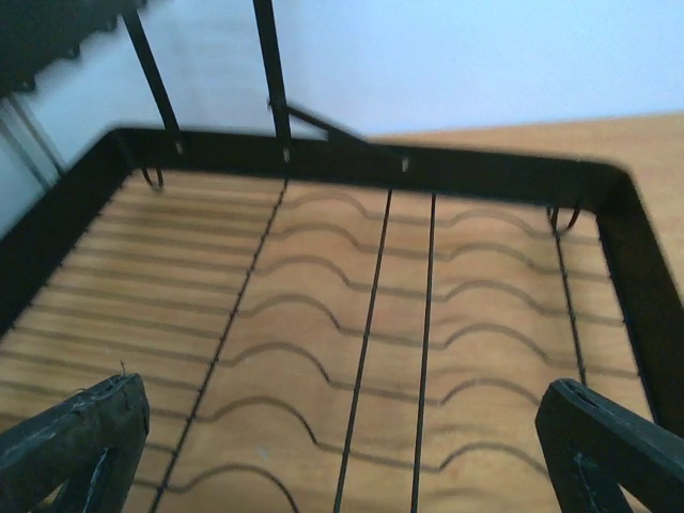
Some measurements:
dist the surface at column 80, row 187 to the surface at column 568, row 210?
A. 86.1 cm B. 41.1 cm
B
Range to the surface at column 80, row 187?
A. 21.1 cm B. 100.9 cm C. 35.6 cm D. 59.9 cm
C
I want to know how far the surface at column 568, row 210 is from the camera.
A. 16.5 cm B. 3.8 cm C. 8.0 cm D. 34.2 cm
D
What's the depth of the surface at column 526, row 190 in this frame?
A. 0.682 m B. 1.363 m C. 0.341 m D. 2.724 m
C
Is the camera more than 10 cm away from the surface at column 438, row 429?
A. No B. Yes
B
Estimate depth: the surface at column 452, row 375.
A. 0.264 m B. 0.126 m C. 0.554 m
A
